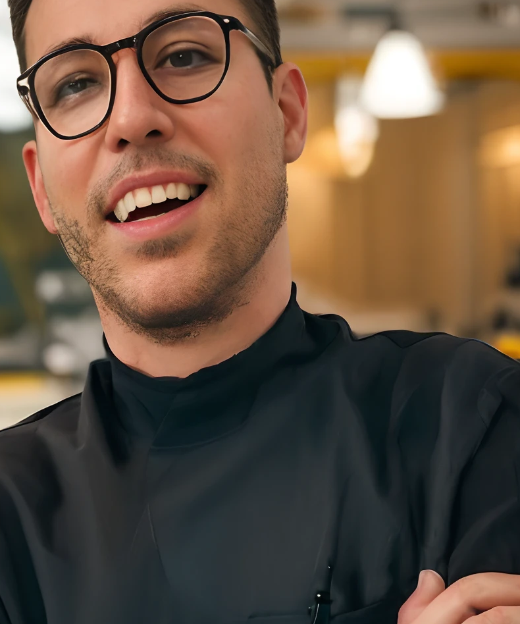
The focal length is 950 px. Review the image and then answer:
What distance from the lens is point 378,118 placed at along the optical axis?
20.3 feet

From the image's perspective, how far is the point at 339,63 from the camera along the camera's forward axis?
236 inches

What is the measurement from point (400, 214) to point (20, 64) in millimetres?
5353

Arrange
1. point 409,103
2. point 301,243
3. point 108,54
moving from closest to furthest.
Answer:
point 108,54 < point 409,103 < point 301,243

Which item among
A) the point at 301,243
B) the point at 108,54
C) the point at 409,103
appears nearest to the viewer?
the point at 108,54

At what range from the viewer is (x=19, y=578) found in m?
0.89

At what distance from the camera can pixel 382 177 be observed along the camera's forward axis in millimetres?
6067

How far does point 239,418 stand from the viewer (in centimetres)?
96

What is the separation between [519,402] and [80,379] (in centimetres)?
377

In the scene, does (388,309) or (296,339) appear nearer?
(296,339)

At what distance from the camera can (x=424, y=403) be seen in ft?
2.95

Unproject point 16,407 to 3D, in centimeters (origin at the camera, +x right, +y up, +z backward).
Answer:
(-83, -32, -319)

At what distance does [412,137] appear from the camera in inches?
243

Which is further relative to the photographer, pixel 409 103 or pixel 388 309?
pixel 388 309

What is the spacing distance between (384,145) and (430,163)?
12.8 inches

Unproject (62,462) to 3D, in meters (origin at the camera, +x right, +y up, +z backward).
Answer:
(-0.20, -0.16, -0.97)

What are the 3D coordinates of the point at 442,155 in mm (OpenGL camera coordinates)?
(1137, 975, -6082)

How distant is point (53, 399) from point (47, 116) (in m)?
2.72

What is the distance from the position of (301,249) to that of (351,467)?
16.3 ft

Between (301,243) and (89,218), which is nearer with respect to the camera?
(89,218)

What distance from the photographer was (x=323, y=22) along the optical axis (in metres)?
5.84

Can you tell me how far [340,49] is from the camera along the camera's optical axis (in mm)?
5852

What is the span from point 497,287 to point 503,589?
5.46m
